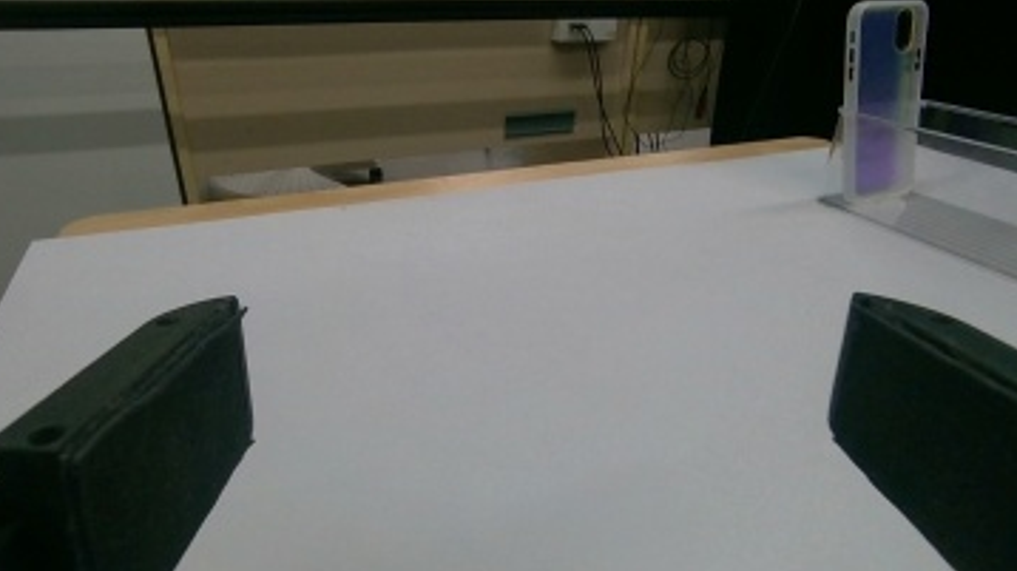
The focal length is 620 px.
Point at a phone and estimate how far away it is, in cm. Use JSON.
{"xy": [887, 21], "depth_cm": 45.3}
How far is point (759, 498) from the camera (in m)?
0.22
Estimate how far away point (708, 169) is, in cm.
56.4
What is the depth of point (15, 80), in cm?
117.3
